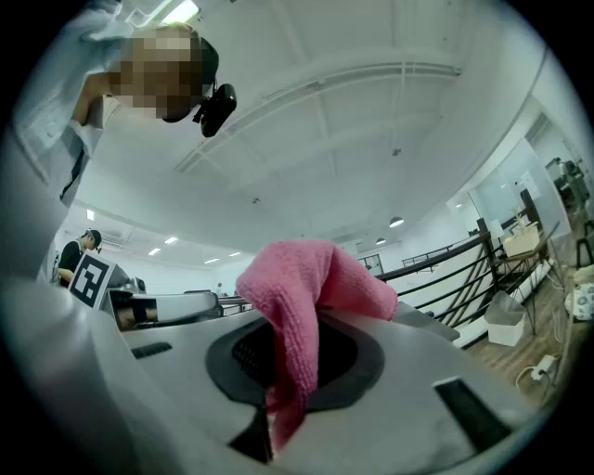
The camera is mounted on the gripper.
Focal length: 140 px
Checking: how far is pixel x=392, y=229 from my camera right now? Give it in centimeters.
about 586.3 centimeters
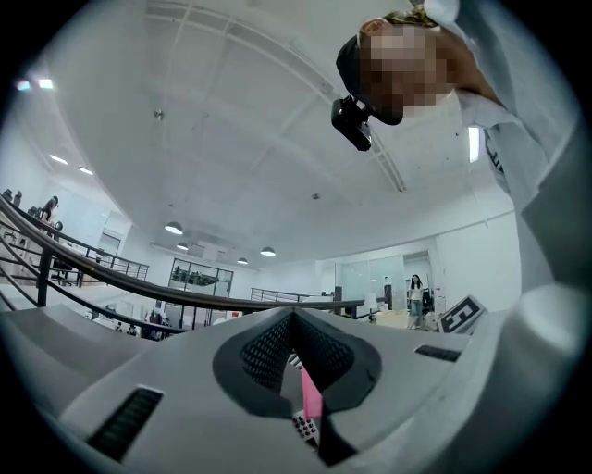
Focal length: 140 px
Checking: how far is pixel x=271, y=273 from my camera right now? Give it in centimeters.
about 620.1 centimeters
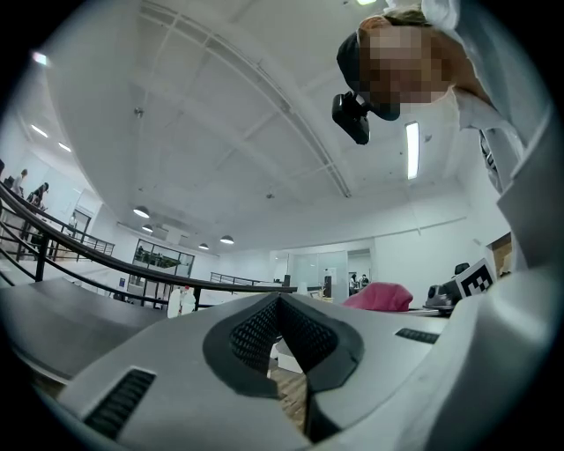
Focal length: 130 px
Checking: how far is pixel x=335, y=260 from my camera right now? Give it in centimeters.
about 500.4 centimeters
